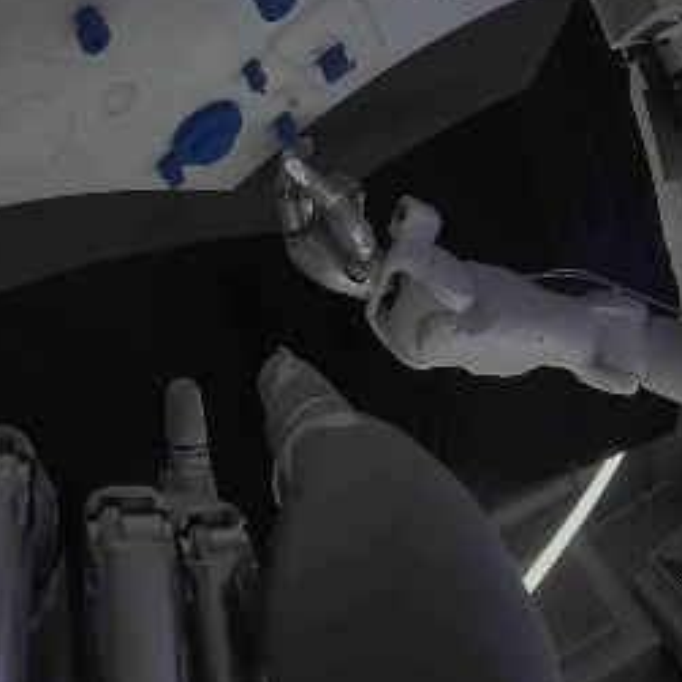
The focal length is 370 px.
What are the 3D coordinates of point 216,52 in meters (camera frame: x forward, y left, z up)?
(0.214, 0.073, 0.158)

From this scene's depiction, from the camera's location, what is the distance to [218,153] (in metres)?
0.30

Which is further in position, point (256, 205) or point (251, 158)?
point (256, 205)

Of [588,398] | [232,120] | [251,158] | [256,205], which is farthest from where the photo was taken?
[588,398]

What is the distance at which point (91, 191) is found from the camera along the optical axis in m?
0.25

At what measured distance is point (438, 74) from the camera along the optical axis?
0.45 metres

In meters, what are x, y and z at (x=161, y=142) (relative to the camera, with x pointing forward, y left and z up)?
(0.265, 0.136, 0.136)

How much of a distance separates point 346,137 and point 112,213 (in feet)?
1.13

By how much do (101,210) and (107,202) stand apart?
0.01 m

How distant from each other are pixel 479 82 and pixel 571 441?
44.92 inches

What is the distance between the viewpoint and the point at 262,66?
26.1 cm

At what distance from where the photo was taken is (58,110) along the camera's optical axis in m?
0.16

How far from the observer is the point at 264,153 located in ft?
1.35

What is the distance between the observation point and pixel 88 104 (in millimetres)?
174

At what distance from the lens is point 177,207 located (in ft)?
1.34

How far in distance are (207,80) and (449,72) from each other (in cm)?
35.4

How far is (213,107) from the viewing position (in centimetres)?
26.4

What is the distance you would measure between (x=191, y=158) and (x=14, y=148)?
0.15 metres

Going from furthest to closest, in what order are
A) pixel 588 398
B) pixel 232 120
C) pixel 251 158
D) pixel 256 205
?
pixel 588 398 → pixel 256 205 → pixel 251 158 → pixel 232 120

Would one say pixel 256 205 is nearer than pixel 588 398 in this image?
Yes

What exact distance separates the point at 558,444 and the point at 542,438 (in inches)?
3.29

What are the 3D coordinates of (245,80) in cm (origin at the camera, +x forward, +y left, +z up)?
(26.3, 6.6, 16.7)

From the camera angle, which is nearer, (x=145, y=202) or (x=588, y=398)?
(x=145, y=202)
